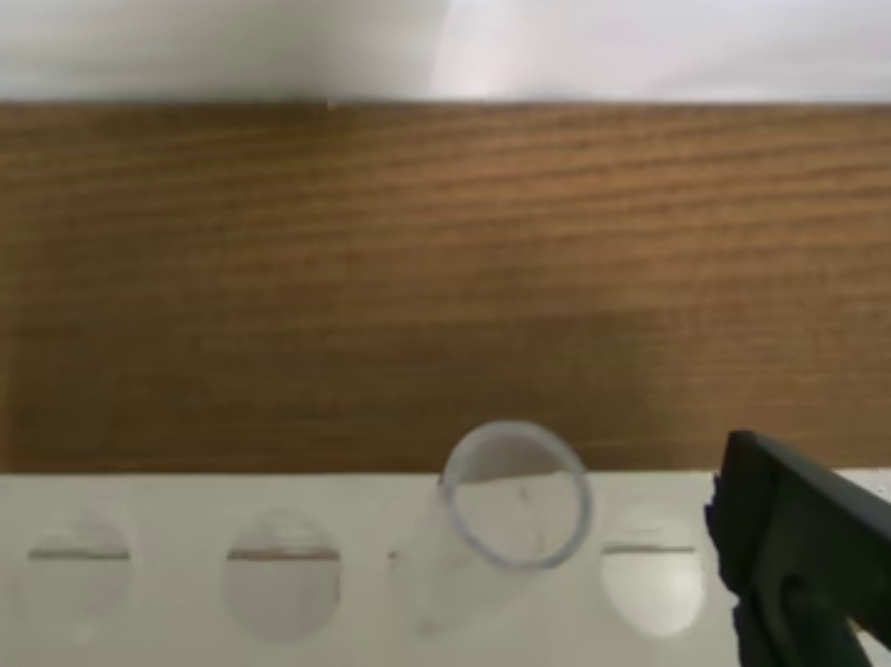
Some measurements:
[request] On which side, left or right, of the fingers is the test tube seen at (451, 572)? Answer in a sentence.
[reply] For the test tube seen at (451, 572), it's right.
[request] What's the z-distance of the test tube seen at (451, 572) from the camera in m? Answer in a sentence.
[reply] It's roughly 0.122 meters from the lens.
